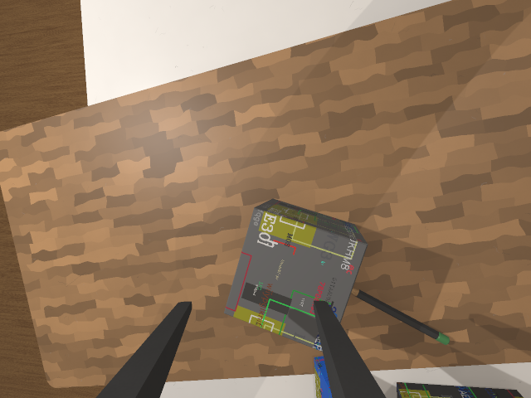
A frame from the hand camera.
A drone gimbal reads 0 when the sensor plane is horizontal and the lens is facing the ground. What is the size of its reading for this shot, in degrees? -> 12 degrees
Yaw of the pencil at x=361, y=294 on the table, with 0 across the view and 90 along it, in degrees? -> 26 degrees
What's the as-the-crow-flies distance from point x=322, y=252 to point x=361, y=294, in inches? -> 4 inches
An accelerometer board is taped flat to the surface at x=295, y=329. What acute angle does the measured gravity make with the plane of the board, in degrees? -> 90 degrees
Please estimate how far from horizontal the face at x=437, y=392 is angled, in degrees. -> 90 degrees
